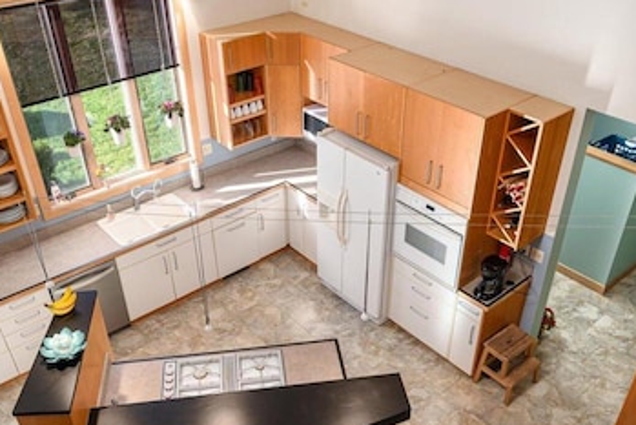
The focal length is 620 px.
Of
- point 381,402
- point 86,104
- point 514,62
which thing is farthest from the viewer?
point 86,104

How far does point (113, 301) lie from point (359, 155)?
253 cm

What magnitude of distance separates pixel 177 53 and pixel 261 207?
1.63 metres

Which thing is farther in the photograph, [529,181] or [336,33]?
[336,33]

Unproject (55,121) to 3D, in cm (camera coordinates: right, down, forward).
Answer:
(-219, -75, 523)

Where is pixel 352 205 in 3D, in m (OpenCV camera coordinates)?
(0.30, -0.05, 5.37)

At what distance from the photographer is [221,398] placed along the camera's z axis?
3.82m

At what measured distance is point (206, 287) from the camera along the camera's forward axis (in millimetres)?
6141

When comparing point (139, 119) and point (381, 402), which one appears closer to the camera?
point (381, 402)

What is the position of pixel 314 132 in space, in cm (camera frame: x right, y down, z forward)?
(-3, -76, 603)

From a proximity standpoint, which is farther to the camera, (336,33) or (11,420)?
(336,33)

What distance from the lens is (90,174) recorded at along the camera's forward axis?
5572 millimetres

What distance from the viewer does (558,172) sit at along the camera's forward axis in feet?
14.8

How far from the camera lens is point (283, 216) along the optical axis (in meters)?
6.50

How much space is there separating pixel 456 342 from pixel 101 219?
3.36 metres

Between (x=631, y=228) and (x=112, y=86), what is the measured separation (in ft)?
16.3

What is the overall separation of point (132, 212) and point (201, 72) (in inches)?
57.5

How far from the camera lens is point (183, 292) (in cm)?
596

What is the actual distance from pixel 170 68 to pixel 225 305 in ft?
7.44

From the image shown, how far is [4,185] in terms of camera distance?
16.1ft

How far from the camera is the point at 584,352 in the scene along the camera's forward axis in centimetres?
539

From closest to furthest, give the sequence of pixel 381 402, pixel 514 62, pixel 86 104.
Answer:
pixel 381 402, pixel 514 62, pixel 86 104

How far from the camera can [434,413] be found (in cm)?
487
